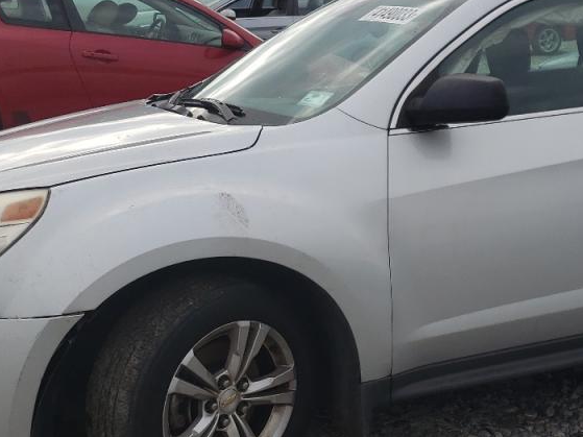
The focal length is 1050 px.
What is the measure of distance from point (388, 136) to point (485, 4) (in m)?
0.64

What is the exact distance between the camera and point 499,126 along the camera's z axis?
11.3 ft

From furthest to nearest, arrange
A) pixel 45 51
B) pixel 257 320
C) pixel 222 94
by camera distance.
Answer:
pixel 45 51
pixel 222 94
pixel 257 320

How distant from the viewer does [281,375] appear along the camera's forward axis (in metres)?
3.28

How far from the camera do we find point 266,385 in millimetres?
3256

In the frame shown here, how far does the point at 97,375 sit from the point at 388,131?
1155 millimetres

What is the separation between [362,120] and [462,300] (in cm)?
67

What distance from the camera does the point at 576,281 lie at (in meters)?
3.53

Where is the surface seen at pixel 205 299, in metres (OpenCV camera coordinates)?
(-0.24, 0.24, 3.11)

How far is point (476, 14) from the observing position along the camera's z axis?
354 cm

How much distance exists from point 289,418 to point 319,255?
548 mm

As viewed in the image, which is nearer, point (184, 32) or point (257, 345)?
point (257, 345)

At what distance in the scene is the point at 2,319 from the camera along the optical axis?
296 cm

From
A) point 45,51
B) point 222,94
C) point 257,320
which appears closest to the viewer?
point 257,320

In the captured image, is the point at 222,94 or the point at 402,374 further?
the point at 222,94

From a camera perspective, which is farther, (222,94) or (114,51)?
(114,51)

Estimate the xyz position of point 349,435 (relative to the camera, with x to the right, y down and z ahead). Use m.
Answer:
(0.19, 0.71, 3.42)

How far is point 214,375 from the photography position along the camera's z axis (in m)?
3.19

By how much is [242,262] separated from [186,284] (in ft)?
0.59

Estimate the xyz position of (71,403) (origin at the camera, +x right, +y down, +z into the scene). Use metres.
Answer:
(-0.67, 0.57, 3.32)

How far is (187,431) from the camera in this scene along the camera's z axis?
10.4ft

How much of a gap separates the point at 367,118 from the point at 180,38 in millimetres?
5438

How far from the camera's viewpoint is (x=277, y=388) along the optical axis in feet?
10.8
